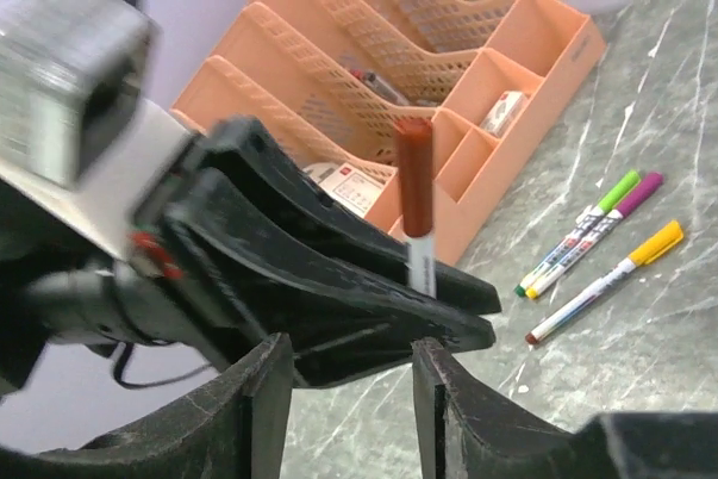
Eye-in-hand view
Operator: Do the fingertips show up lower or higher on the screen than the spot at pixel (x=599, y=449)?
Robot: In the camera image, the fingertips appear higher than the spot at pixel (x=599, y=449).
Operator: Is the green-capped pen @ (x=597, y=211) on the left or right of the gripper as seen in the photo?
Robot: I'm going with right.
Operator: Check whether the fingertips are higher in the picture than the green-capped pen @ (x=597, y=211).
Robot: No.
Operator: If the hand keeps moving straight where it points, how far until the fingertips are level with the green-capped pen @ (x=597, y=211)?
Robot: Around 24.8 cm to go.
